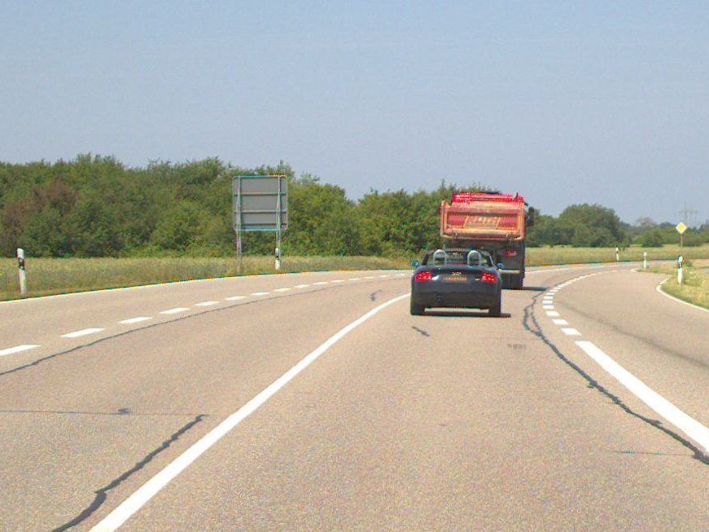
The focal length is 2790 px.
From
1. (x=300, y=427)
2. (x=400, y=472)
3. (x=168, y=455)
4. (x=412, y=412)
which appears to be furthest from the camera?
(x=412, y=412)

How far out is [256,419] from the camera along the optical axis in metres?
22.4

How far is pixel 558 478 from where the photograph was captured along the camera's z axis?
1716cm

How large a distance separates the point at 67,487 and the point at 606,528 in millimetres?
3482

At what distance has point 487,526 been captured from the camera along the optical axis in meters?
14.4

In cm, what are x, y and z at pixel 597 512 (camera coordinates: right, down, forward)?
(134, 135, 1533)

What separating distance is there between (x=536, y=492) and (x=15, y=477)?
10.3 ft

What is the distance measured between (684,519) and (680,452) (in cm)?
449

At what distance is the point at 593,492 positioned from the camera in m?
16.4

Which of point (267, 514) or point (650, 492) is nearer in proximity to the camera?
point (267, 514)

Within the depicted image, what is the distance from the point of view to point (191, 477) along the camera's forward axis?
17035 millimetres

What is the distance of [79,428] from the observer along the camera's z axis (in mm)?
20860

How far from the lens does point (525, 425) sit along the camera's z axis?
22.0 m

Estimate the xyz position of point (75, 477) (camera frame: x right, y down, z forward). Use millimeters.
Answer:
(-1693, 1270, 17007)

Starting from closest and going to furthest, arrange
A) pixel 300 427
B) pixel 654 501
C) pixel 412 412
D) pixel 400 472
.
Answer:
pixel 654 501
pixel 400 472
pixel 300 427
pixel 412 412

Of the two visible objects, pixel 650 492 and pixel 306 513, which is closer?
pixel 306 513

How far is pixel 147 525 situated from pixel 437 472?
12.0 ft

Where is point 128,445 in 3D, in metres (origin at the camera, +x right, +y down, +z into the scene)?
(-1.55, 1.22, 19.23)

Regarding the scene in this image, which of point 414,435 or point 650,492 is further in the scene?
point 414,435

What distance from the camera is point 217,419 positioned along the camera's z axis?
22.3m

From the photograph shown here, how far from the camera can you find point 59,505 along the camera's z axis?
1530 centimetres

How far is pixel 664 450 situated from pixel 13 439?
4580 millimetres

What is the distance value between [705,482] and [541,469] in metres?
1.23
